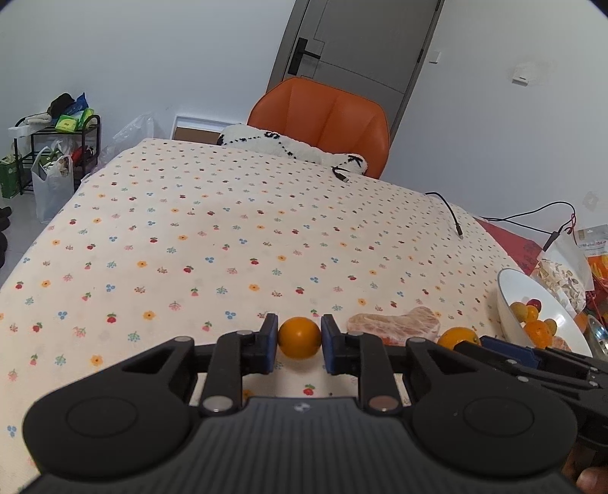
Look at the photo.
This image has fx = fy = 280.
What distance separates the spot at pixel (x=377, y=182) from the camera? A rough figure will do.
Looks like 0.55 meters.

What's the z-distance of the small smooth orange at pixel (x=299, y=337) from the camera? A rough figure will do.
The depth is 0.13 meters.

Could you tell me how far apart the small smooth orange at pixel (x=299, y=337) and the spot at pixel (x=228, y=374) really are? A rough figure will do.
approx 0.06 meters

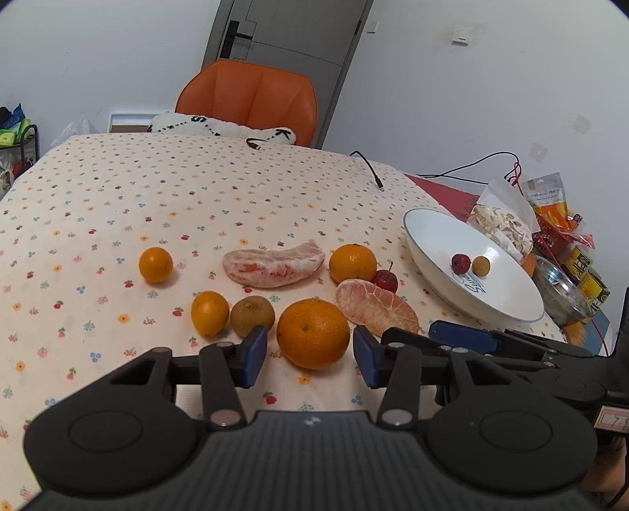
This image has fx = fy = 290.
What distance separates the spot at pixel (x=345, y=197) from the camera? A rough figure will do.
Looks like 0.42 meters.

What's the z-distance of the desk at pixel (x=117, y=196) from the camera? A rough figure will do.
The depth is 0.25 meters.

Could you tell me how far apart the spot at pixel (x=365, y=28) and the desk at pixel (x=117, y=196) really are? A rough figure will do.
approx 1.90 meters

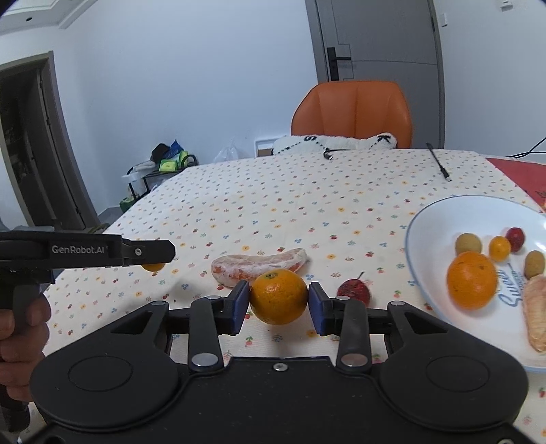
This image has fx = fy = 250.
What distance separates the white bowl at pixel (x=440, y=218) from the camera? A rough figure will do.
Looks like 0.21 meters.

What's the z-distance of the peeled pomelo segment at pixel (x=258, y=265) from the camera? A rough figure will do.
The depth is 0.21 meters.

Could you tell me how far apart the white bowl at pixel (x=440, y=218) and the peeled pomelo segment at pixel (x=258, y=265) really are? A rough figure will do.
approx 0.18 meters

